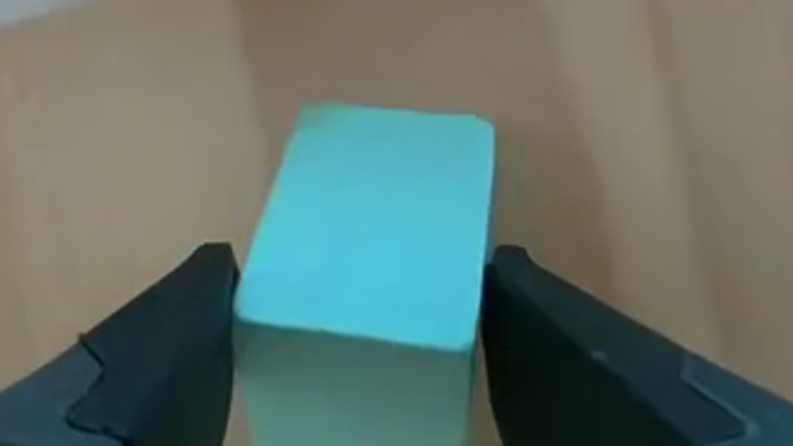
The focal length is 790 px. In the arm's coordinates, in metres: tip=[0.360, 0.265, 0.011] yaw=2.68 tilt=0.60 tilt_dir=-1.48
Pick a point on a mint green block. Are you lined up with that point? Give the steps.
Mint green block: pixel (367, 284)
Going straight down, the gripper lands at: (361, 284)
Offset right in the picture ≈ 0.004 m
Offset up in the picture ≈ 0.000 m
Picture right, in the arm's axes = (cos(yaw), sin(yaw)) = (cos(2.68), sin(2.68)) = (-0.895, 0.445)
Picture up, in the arm's axes = (-sin(yaw), cos(yaw)) = (-0.445, -0.895)
Move = offset right · picture right + offset up · picture up = 0.004 · (-0.895, 0.445) + 0.000 · (-0.445, -0.895) = (-0.004, 0.002) m
Goal = tip + move = (0.360, 0.265) + (-0.004, 0.002) = (0.356, 0.267) m
Distance to move = √((-0.004)² + 0.002²) = 0.004 m
Lined up (within 0.02 m)? 0.004 < 0.02, so yes
